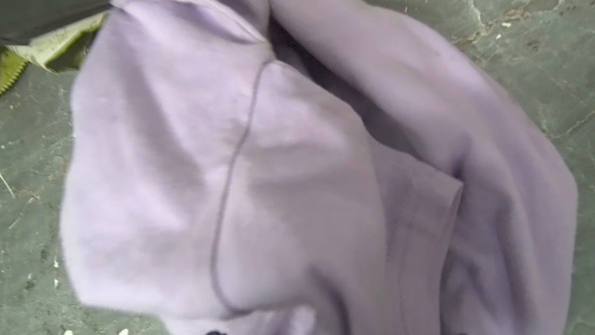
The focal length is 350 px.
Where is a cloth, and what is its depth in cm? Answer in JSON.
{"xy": [305, 130], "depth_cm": 12.4}
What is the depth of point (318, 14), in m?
0.168
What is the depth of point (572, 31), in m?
0.171
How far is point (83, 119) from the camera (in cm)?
12.7
